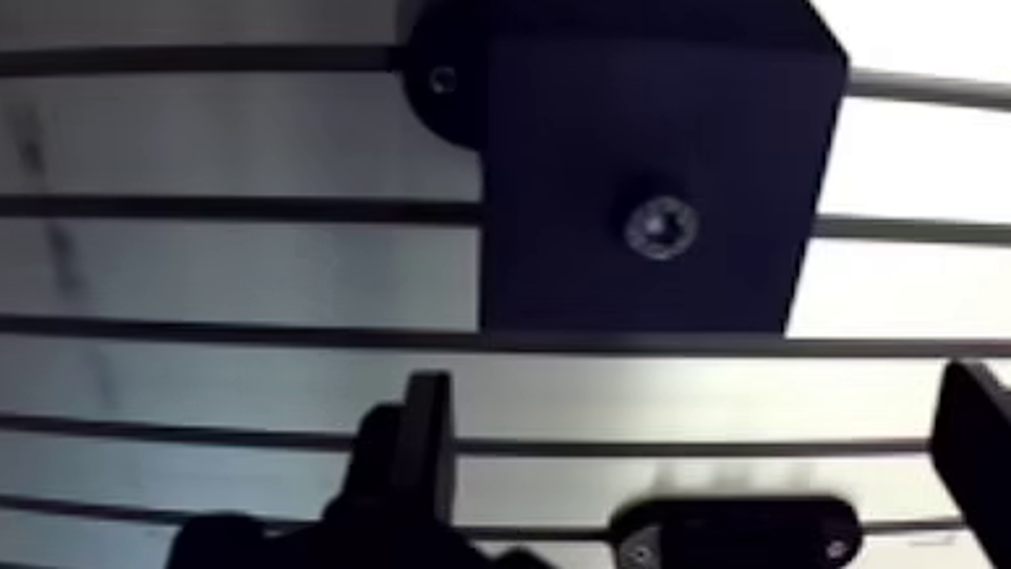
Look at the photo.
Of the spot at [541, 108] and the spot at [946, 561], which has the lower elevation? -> The spot at [946, 561] is lower.
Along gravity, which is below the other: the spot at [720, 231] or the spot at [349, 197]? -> It's the spot at [349, 197].
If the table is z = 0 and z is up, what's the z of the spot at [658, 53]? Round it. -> Its height is 3 in.
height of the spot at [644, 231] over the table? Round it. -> It's 3 in up.
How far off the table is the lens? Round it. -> The camera is at 10 in.
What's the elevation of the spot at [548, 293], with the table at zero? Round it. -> Its height is 3 in.
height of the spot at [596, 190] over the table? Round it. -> Its height is 3 in.
